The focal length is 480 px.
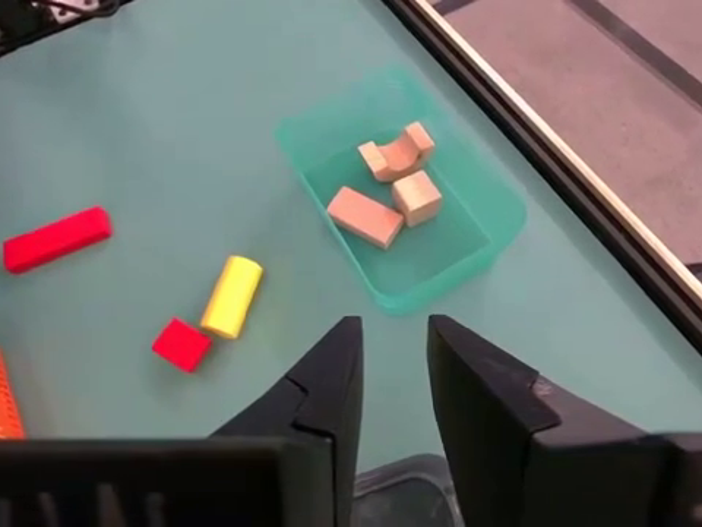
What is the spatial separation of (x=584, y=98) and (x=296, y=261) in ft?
4.82

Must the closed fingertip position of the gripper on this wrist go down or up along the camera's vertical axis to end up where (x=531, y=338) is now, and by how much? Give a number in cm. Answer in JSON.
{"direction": "down", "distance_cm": 3.9}

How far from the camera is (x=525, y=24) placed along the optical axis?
5.549ft

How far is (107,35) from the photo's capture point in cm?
55.3

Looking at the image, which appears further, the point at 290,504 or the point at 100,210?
the point at 100,210

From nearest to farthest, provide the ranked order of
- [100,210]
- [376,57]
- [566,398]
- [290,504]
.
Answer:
[290,504] < [566,398] < [100,210] < [376,57]

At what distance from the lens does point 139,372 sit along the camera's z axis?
38.1cm

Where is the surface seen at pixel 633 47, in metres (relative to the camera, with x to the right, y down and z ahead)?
(0.969, -0.738, 1.599)

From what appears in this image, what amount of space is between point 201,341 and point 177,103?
27.1cm

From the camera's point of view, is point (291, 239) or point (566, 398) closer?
point (566, 398)

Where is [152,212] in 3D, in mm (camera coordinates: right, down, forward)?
(-183, -47, 444)

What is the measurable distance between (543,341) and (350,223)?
179mm

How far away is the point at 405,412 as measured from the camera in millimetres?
348

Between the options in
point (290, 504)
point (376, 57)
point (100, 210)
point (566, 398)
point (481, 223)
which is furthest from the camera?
point (376, 57)

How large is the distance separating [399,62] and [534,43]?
141.4cm

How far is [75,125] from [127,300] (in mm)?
221

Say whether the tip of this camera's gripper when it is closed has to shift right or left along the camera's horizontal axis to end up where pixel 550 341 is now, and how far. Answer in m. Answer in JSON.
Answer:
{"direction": "right", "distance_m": 0.139}

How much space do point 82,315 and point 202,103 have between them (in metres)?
0.24

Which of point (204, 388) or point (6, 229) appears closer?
point (204, 388)

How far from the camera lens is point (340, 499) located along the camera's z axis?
0.227ft

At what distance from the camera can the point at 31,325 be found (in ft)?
1.34

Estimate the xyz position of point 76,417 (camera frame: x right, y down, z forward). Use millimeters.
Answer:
(-212, 120, 371)

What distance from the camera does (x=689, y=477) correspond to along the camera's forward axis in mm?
35

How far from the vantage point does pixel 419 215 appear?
397mm

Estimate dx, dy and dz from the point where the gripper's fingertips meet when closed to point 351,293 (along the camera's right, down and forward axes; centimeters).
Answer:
(-1.2, 0.6, 28.3)

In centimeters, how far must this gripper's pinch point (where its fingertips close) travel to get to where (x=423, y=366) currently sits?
26.2

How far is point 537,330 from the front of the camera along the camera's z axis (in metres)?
0.36
